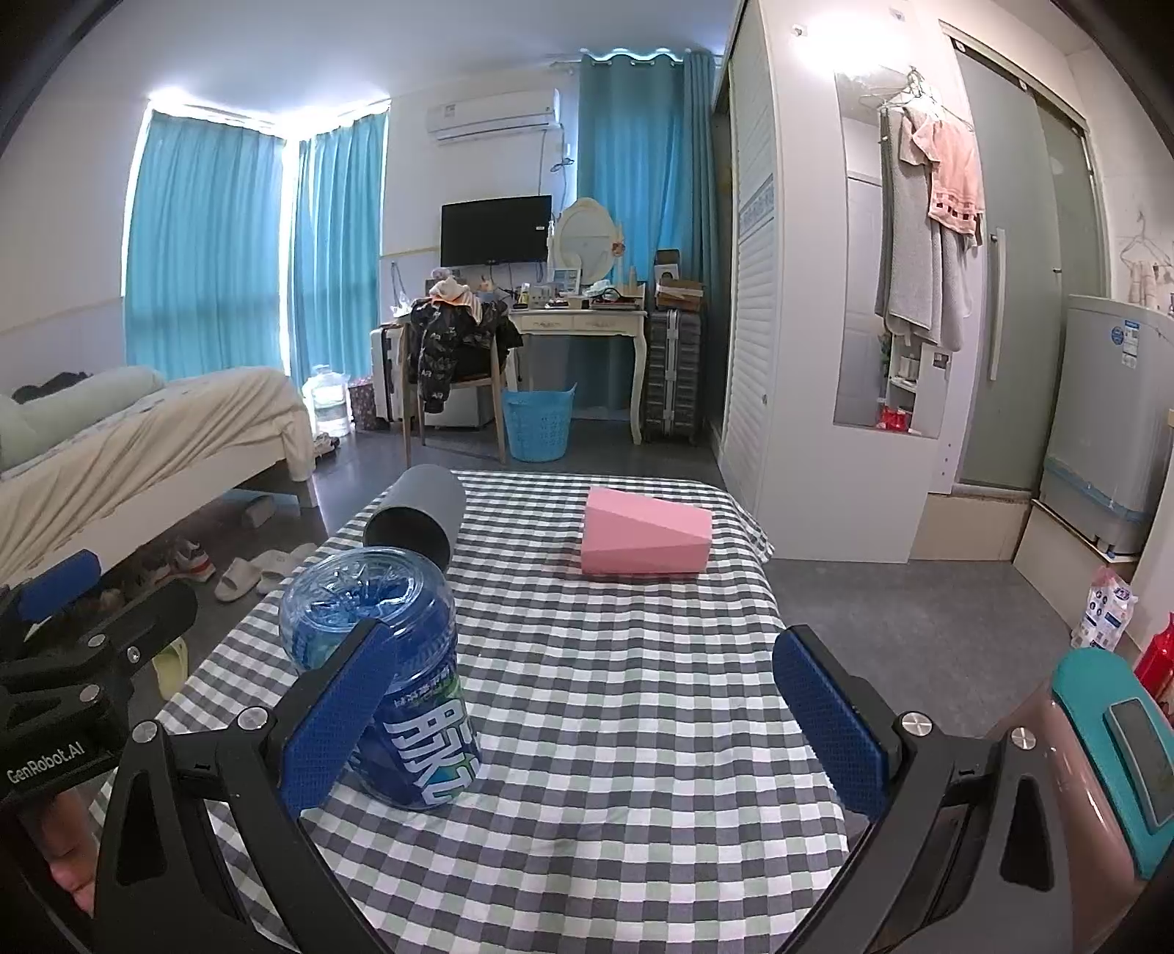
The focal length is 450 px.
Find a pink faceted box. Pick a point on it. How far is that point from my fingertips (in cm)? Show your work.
Where the fingertips would meet: pixel (589, 615), depth ≈ 12.9 cm
Pink faceted box: pixel (646, 534), depth ≈ 33.2 cm
Ahead = object depth − fingertip depth = 33.2 − 12.9 = 20.3 cm
Right of the fingertips ≈ 4.4 cm
Down from the fingertips ≈ -0.5 cm
Straight-line distance = √(ahead² + right² + down²) = √(20.3² + 4.4² + (-0.5)²) = 20.8 cm
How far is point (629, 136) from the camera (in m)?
2.144
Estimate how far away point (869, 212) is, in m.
0.903
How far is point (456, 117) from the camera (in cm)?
211.6
